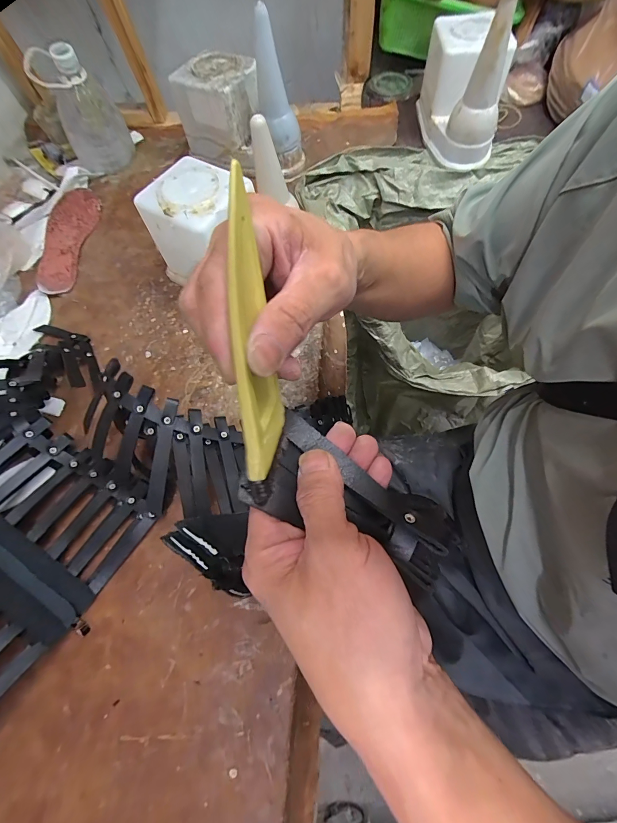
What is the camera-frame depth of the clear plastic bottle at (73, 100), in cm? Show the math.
Edges: (36, 46), (113, 173)
Actual span across the view ~ 25.1 cm
Apparent span = sqrt((113 - 36)**2 + (173 - 46)**2) = 149 px
Focal length ~ 350 px
Distance from the camera = focal length * actual span / apparent span = 350 * 25.1 / 149 = 59.0 cm
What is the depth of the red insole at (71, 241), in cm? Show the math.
Edges: (85, 188), (45, 294)
Actual span across the view ~ 18.2 cm
Apparent span = sqrt((85 - 45)**2 + (294 - 188)**2) = 113 px
Distance from the camera = focal length * actual span / apparent span = 350 * 18.2 / 113 = 56.4 cm
